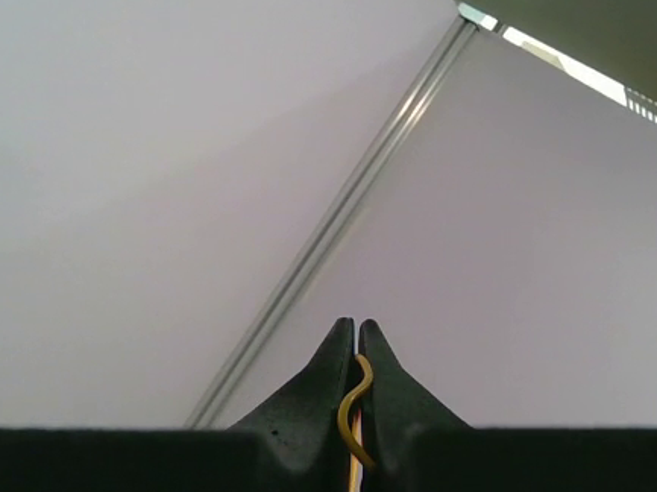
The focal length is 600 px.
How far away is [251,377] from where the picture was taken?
0.98 metres

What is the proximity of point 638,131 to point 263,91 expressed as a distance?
0.48 meters

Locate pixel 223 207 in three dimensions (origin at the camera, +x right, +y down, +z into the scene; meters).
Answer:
(-0.127, -0.047, 0.740)

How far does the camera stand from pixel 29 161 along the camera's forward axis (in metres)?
0.52

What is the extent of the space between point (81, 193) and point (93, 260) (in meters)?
0.09

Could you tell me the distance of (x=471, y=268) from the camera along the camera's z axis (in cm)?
83.2

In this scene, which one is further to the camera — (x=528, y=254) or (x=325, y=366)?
(x=528, y=254)

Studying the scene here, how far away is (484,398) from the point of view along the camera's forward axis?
804mm

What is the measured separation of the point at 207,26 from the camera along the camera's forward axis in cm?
56.2

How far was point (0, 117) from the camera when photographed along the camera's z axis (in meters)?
0.48

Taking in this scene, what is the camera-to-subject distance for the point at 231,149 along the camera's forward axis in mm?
686

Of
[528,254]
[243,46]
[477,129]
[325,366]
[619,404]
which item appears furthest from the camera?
[477,129]

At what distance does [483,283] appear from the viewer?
32.32 inches

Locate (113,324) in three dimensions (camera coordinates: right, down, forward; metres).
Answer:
(-0.256, 0.093, 0.721)

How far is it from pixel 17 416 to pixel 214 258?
29.1 cm

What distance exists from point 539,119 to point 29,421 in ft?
2.48

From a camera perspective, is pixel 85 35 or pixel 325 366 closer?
pixel 325 366

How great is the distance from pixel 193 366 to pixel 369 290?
0.956 ft

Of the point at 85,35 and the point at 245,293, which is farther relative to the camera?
the point at 245,293

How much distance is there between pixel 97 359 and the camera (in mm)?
739

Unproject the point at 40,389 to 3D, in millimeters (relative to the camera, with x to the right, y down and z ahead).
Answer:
(-332, 166, 701)

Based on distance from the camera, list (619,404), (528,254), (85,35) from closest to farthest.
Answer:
(85,35), (619,404), (528,254)

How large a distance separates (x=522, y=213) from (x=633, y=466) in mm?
817
